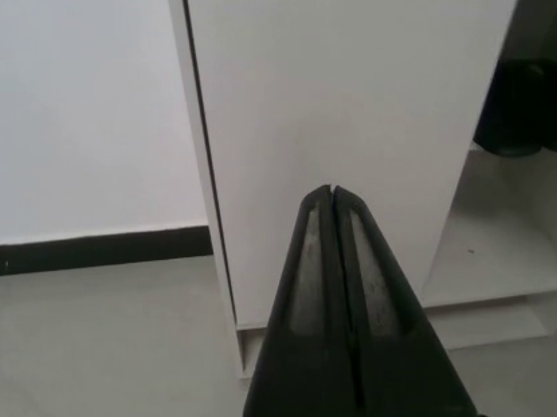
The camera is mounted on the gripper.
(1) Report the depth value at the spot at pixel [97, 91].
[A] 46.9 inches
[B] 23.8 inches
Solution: B
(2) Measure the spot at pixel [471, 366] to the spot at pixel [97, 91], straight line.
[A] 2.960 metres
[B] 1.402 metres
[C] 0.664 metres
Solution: C
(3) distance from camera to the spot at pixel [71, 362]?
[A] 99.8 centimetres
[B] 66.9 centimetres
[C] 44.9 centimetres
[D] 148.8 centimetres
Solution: B
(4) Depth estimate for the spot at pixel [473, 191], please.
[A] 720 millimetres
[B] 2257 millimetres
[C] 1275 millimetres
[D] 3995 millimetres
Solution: A
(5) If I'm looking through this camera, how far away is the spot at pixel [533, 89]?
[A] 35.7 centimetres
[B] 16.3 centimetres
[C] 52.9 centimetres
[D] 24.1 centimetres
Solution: C
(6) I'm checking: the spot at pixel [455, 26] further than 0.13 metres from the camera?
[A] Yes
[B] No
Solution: A
